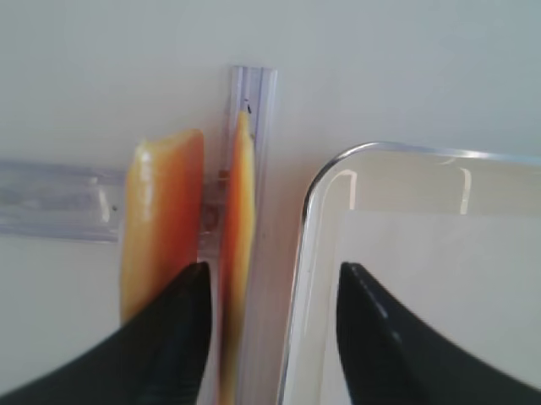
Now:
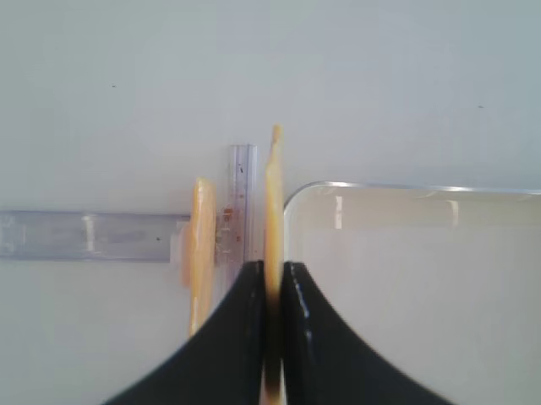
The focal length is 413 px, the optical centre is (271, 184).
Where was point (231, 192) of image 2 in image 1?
[229, 145]
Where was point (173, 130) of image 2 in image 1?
[137, 32]
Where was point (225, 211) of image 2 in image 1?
[220, 174]
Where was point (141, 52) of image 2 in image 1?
out of view
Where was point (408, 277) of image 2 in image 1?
[490, 289]
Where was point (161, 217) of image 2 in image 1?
[119, 176]
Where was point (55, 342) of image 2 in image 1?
out of view
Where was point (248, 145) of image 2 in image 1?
[263, 69]
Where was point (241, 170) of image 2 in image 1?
[248, 110]
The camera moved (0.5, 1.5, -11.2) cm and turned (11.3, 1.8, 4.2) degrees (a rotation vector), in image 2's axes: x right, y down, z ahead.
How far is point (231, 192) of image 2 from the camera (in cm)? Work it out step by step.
In image 1: (229, 145)
Lens distortion: small
Corrected for the turn = (229, 145) rotated by (-11.3, -1.8, -4.2) degrees = (216, 230)
Disparity in y = 230 - 192 = 38 px
Pixels from centre = 230 - 184 = 46 px
Depth = (focal length * move down - pixels from centre * move ahead) / disparity = (413 * 1.5 - 46 * (-11.2)) / 38 = (619.5 - (-515.2)) / 38 = 1134.7 / 38 = 29.9 cm
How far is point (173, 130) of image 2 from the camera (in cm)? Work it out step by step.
In image 1: (137, 32)
Lens distortion: small
Corrected for the turn = (137, 32) rotated by (-11.3, -1.8, -4.2) degrees = (122, 128)
Disparity in x = 122 - 173 = -51 px
Pixels from centre = 122 - 271 = -149 px
Depth = (focal length * move right - pixels from centre * move ahead) / disparity = (413 * 0.5 - (-149) * (-11.2)) / (-51) = (206.5 - 1668.8) / (-51) = -1462.3 / (-51) = 28.7 cm
